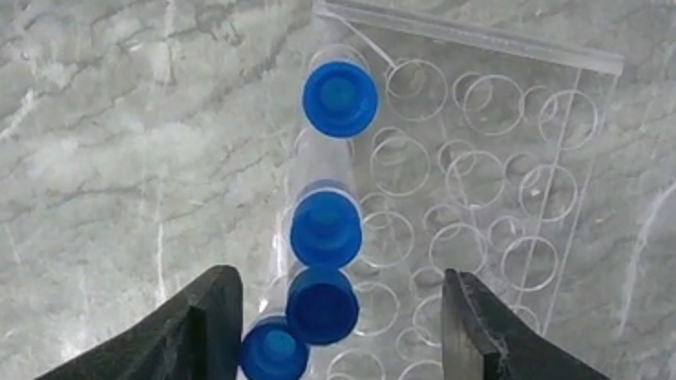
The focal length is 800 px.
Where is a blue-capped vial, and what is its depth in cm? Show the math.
Pixel: (322, 300)
Endpoints: (322, 269), (322, 344)
Apparent size = 344 − 269 = 75 px
Physical size ≈ 1.3 cm
Distance from the camera = focal length × physical size ÷ apparent size = 800 × 1.3 ÷ 75 = 13.9 cm
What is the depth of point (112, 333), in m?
0.235
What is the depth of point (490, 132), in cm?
22.6
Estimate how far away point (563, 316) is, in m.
0.243
